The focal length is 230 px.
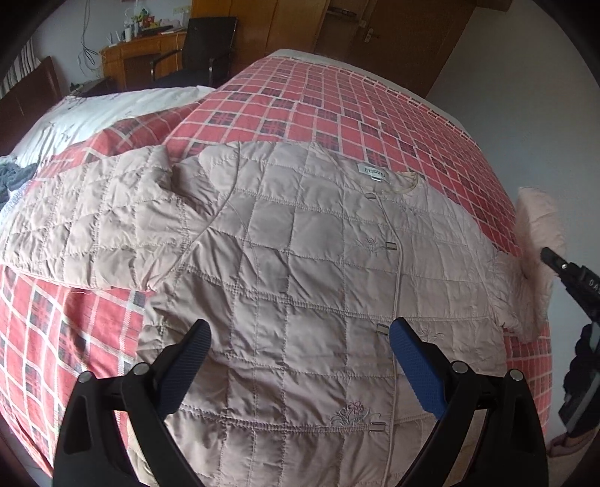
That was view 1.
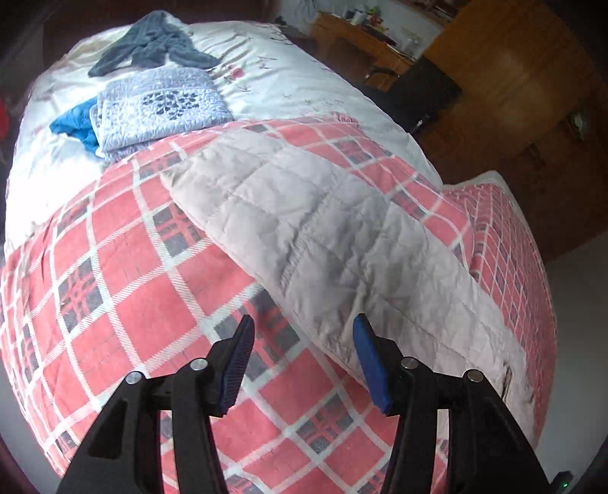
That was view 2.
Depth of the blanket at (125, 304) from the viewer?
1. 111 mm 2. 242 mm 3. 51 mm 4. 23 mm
1
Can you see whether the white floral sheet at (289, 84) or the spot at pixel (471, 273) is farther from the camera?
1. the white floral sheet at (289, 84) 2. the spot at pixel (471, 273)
1
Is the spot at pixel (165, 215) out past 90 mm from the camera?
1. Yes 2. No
1
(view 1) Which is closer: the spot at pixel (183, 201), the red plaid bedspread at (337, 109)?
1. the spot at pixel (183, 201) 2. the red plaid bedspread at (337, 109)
1
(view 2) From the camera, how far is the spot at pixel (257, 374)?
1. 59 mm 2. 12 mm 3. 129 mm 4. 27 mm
3
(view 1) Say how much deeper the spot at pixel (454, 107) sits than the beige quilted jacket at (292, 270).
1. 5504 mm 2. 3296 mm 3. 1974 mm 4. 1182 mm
4
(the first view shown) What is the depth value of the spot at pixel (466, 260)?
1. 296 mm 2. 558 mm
1
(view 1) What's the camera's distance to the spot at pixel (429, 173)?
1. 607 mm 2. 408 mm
2
